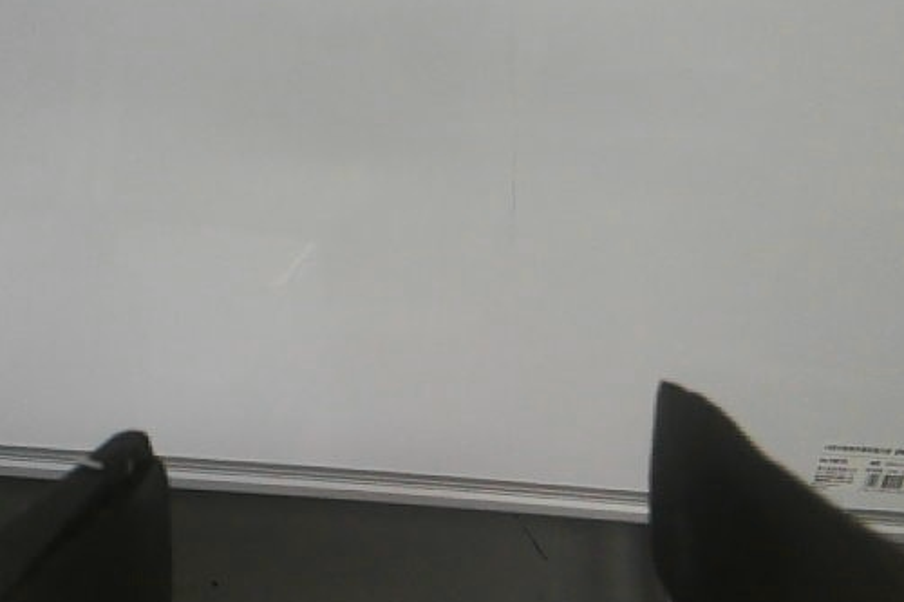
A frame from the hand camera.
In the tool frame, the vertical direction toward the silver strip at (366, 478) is down.
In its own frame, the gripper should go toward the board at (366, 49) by 0.6 in left and 1.0 in up.
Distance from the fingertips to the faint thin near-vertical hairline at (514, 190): 9.4 in.
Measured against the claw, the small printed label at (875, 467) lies right.
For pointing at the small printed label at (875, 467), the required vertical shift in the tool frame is down.
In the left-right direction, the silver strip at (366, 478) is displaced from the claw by 0.8 in left.
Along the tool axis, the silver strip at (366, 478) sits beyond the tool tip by 10.1 in.
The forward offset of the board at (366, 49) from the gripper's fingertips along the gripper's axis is 8.9 in.
